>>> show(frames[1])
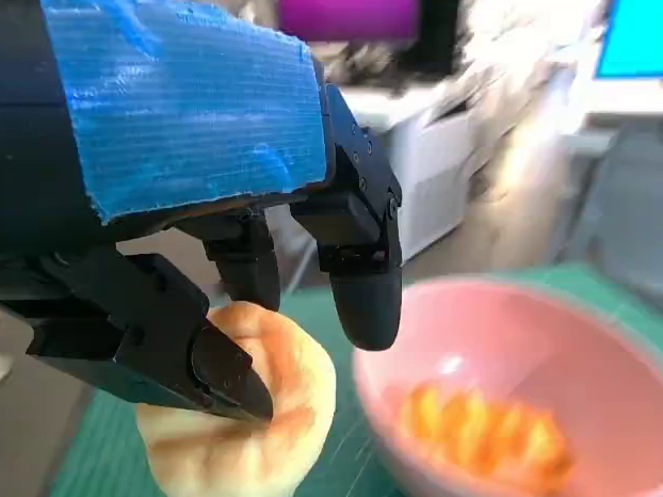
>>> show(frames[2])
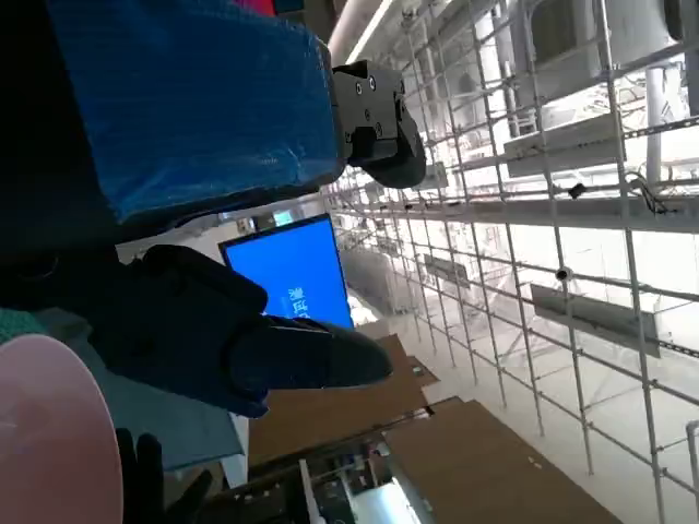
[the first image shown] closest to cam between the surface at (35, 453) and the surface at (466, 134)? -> the surface at (35, 453)
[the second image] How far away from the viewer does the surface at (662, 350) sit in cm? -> around 277.7 cm
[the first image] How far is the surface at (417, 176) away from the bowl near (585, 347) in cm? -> around 123.5 cm
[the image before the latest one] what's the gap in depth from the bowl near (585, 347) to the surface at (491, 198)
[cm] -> around 186.6 cm
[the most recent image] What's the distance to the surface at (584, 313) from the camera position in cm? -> around 330.6 cm
